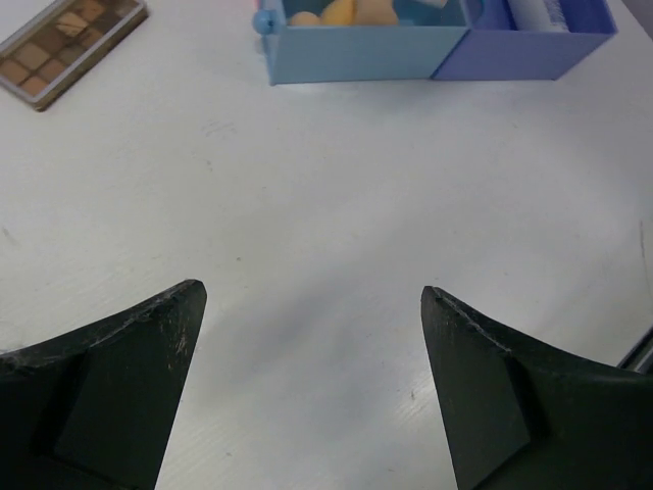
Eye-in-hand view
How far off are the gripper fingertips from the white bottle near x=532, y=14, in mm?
438
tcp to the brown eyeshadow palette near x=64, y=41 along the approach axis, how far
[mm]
247
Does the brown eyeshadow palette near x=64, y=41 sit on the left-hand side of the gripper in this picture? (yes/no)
Yes
